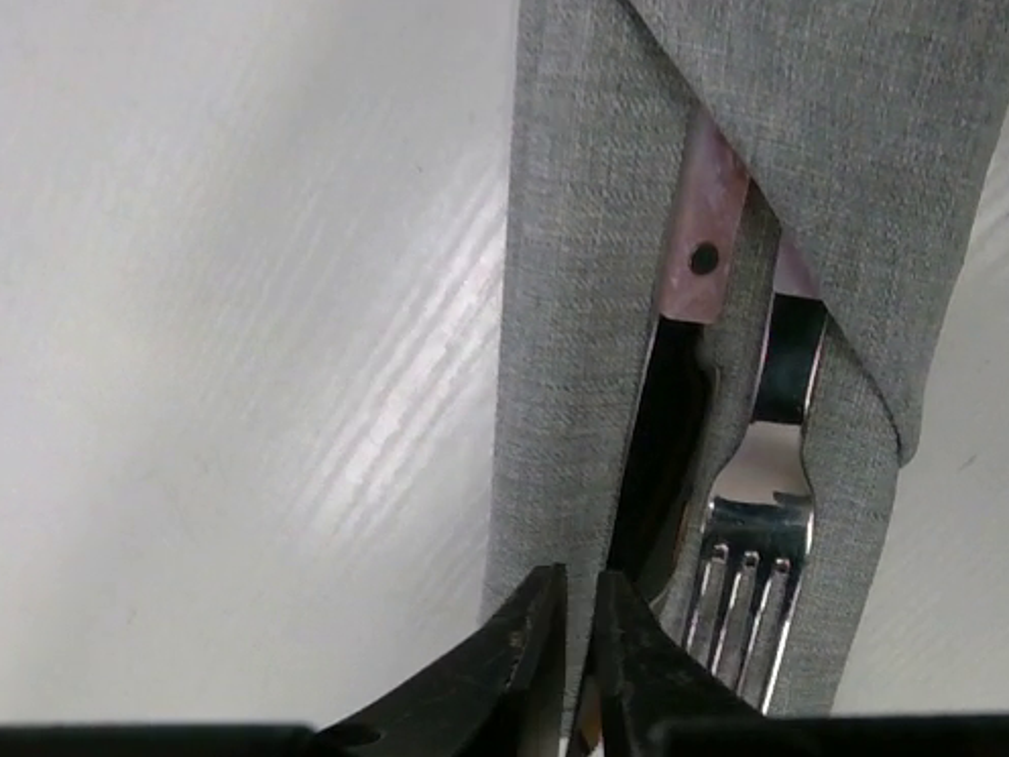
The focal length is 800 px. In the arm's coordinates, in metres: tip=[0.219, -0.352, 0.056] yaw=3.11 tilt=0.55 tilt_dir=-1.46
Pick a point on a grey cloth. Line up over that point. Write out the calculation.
Grey cloth: pixel (861, 106)
Going straight down, the gripper lands at: (597, 523)
Offset right in the image ≈ 0.048 m
Offset up in the image ≈ 0.083 m
Image right, in the arm's axes = (cos(yaw), sin(yaw)) = (cos(3.11), sin(3.11)) = (-1.000, 0.032)
Image up, in the arm's axes = (-sin(yaw), cos(yaw)) = (-0.032, -1.000)
Move = offset right × image right + offset up × image up = 0.048 × (-1.000, 0.032) + 0.083 × (-0.032, -1.000) = (-0.051, -0.081) m
Target = tip + move = (0.219, -0.352) + (-0.051, -0.081) = (0.168, -0.433) m
Length of the move = √((-0.051)² + (-0.081)²) = 0.096 m
Lined up already (within 0.02 m)? 0.096 ≥ 0.02, so no
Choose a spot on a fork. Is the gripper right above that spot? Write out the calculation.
Fork: pixel (757, 515)
Going straight down, the gripper lands at: (597, 523)
Offset right in the image ≈ 0.036 m
Offset up in the image ≈ 0.001 m
Image right, in the arm's axes = (cos(yaw), sin(yaw)) = (cos(3.11), sin(3.11)) = (-1.000, 0.032)
Image up, in the arm's axes = (-sin(yaw), cos(yaw)) = (-0.032, -1.000)
Move = offset right × image right + offset up × image up = 0.036 × (-1.000, 0.032) + 0.001 × (-0.032, -1.000) = (-0.036, 0.000) m
Target = tip + move = (0.219, -0.352) + (-0.036, 0.000) = (0.183, -0.352) m
Length of the move = √((-0.036)² + 0.000²) = 0.036 m
Lined up (within 0.02 m)? 0.036 ≥ 0.02, so no
